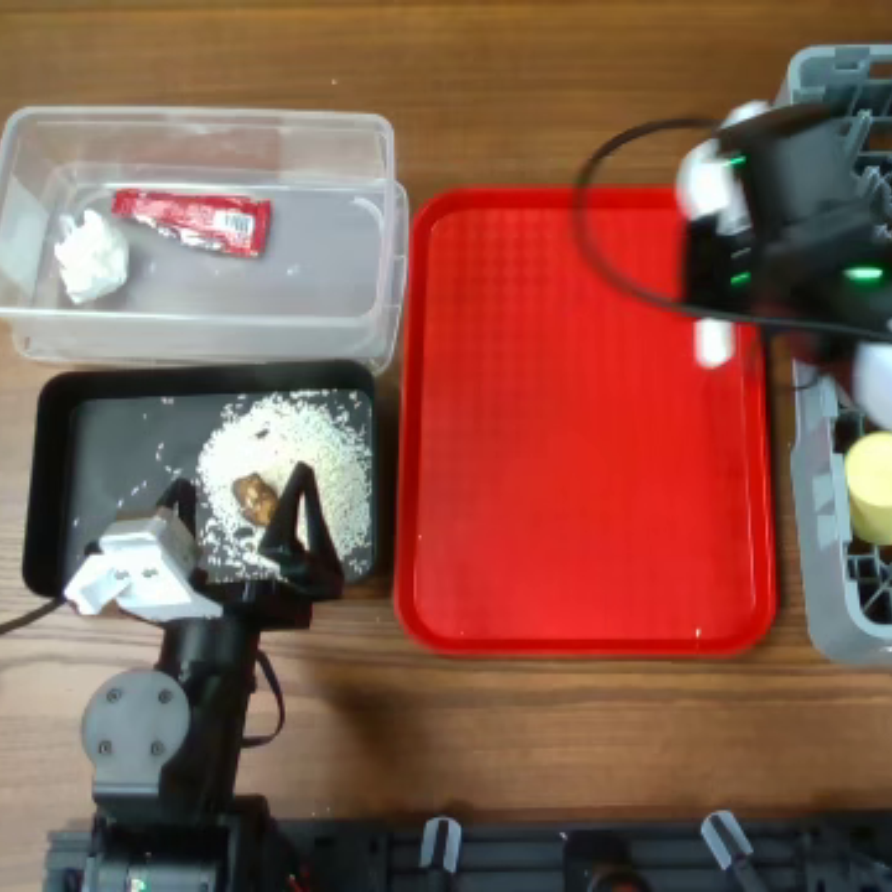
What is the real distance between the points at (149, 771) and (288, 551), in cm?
14.9
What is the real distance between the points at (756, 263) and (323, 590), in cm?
33.7
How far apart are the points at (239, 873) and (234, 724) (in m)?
0.084
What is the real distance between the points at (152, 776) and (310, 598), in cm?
17.3
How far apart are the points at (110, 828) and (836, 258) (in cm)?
51.4
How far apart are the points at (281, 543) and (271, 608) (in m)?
0.042
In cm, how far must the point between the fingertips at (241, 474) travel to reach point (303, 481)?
5.5
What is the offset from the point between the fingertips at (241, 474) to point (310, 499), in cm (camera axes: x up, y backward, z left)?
-1.5, 2.3, -5.1
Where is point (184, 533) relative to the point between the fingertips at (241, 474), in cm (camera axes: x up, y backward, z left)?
-4.1, -1.2, 4.2
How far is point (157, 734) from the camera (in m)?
0.584
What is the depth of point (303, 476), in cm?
72.6
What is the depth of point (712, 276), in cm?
72.4
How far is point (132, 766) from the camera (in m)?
0.577
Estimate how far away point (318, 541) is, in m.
0.726
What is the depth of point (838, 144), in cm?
58.9
